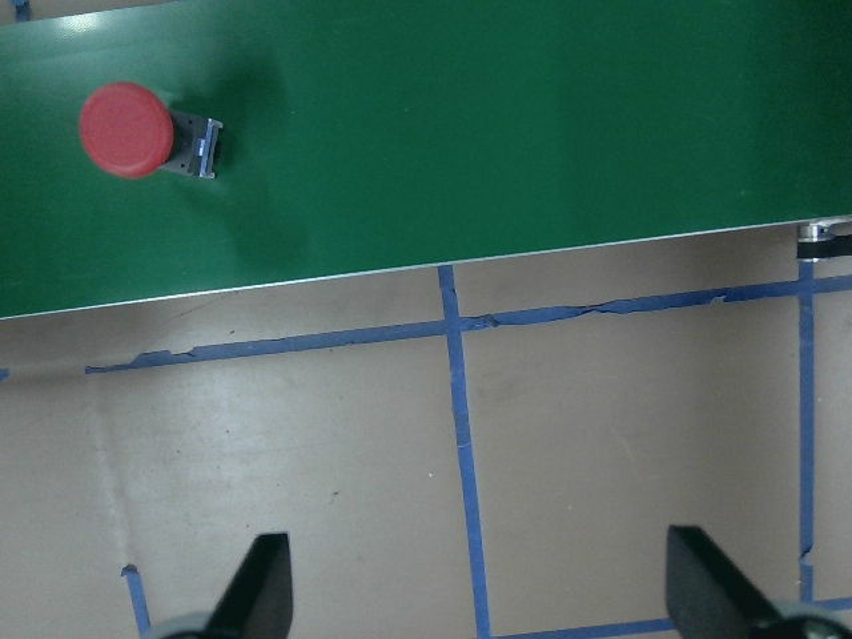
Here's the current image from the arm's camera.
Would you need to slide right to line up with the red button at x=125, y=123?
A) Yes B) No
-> B)
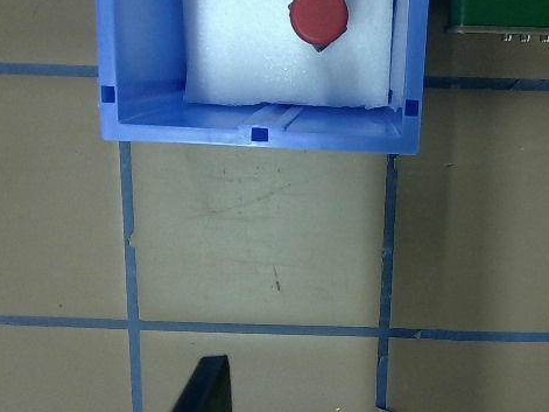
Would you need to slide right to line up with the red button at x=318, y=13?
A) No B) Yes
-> A)
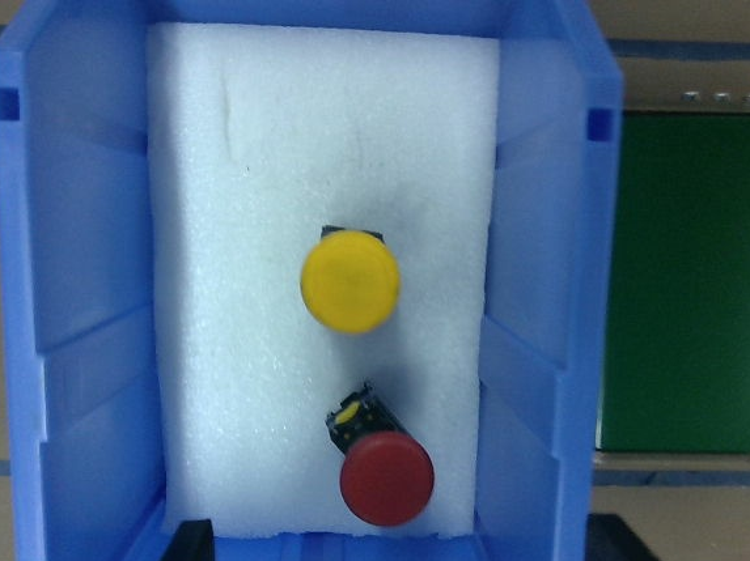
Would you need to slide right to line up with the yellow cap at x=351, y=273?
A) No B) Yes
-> A)
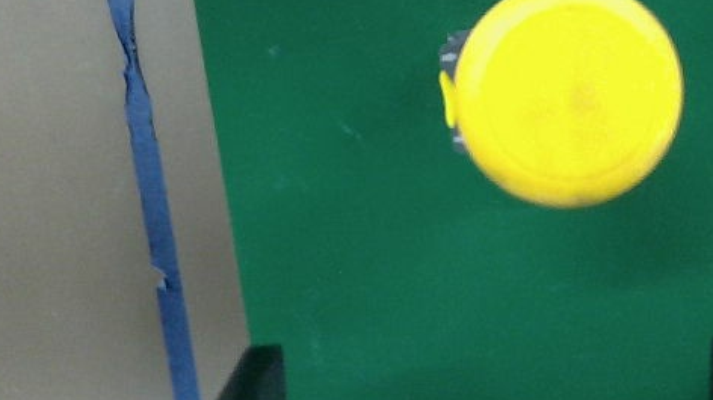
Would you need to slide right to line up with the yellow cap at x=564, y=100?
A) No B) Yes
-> B)
